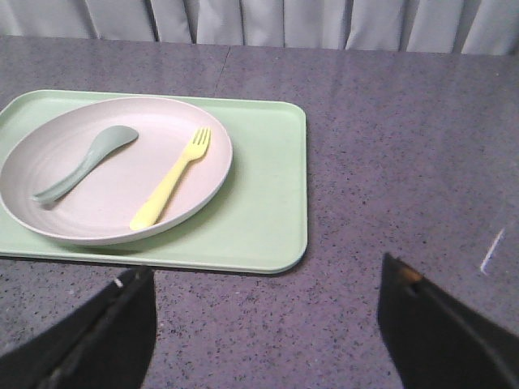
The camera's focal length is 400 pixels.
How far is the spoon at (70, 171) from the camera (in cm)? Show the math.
Real size ≈ 13.2 cm
Edges: (35, 200), (128, 127)
Size in pixels = √((128 - 35)² + (200 - 127)²) = 118 px
Depth = focal length · real size / size in pixels = 400 · 13.2 / 118 = 44.7 cm
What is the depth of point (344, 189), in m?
0.420
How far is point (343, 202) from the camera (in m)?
0.405
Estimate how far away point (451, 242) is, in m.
0.367
